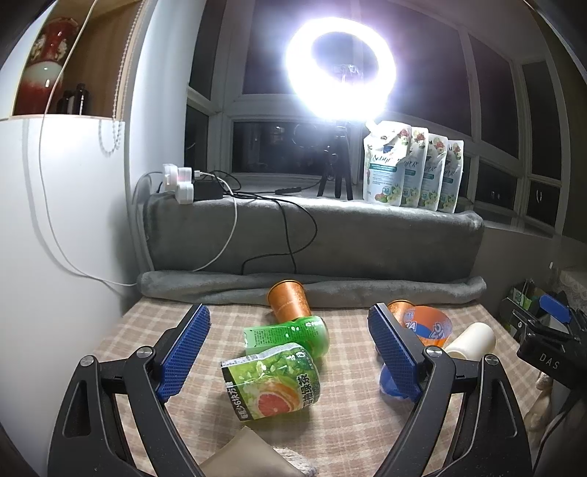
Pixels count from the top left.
Seen from the camera, the spot at pixel (120, 188) lies further off than the grapefruit-label green bottle at (273, 381) by about 7 in.
The spot at pixel (145, 157) appears at a camera distance of 18 in.
Depth-wise, the spot at pixel (341, 257) exceeds the spot at pixel (368, 374) by 7 in.
The estimated depth of the spot at pixel (172, 247) from the camera is 18 in.
From the lens, the spot at pixel (286, 270) is about 18 in away.
Seen from the camera, the spot at pixel (447, 241) lies at a depth of 17 in.
